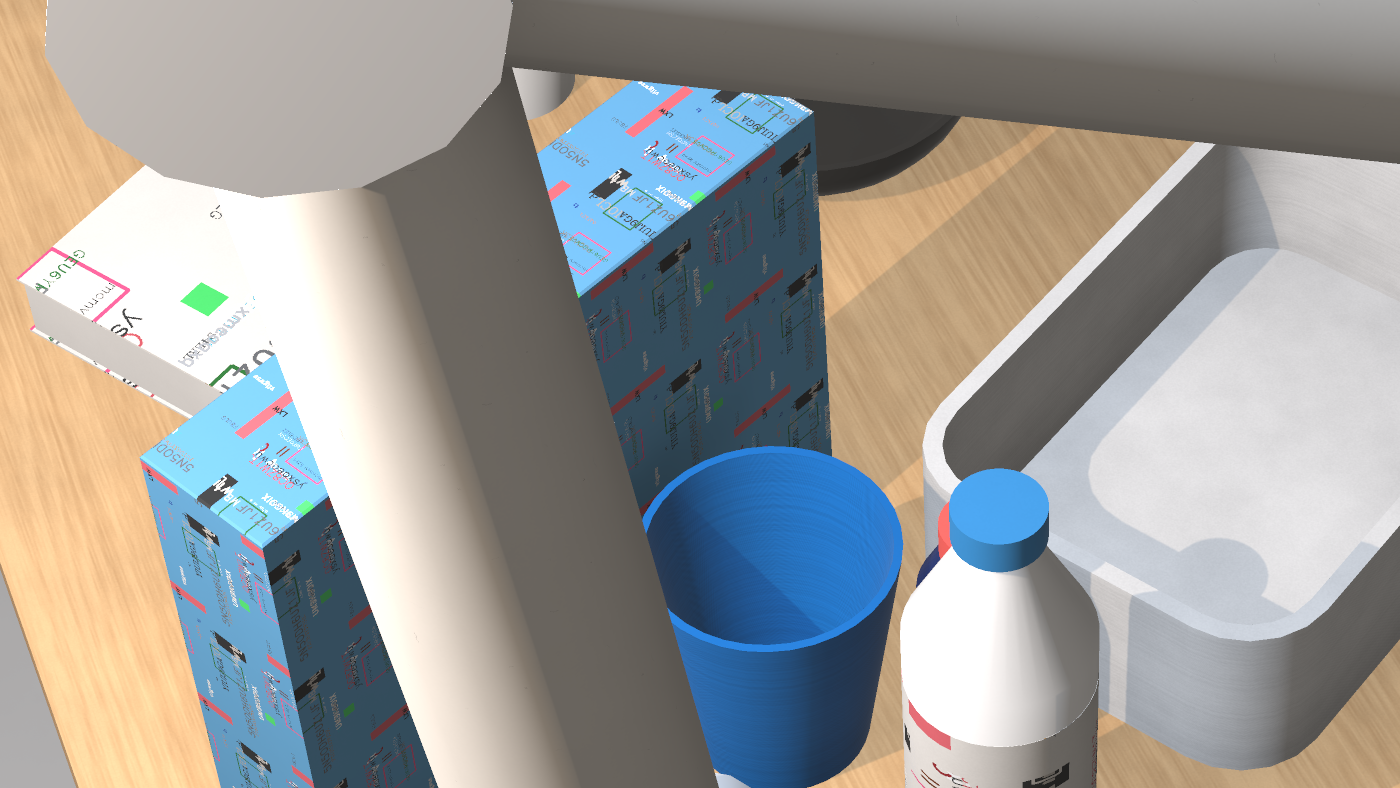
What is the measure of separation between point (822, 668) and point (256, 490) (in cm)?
20.4

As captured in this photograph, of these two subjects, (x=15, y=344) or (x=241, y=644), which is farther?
(x=15, y=344)

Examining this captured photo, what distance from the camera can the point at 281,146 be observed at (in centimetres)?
78.7

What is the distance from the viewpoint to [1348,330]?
4.936 feet

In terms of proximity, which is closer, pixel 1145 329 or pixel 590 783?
pixel 590 783

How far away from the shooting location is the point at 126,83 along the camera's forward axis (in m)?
0.771

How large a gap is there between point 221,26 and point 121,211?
0.797 meters

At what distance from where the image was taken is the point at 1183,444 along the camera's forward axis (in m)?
1.471

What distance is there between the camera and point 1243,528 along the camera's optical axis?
4.733ft

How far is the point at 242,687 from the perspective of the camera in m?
1.301

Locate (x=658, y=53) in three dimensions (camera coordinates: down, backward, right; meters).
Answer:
(-0.069, -0.809, -0.008)

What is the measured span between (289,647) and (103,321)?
0.952ft

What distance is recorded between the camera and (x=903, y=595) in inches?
56.50

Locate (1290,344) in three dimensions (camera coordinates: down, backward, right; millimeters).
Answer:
(-18, -1501, 220)

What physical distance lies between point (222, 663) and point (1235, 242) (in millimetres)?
449

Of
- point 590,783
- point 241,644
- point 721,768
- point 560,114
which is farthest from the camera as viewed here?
point 560,114

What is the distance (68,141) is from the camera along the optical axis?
5.312ft
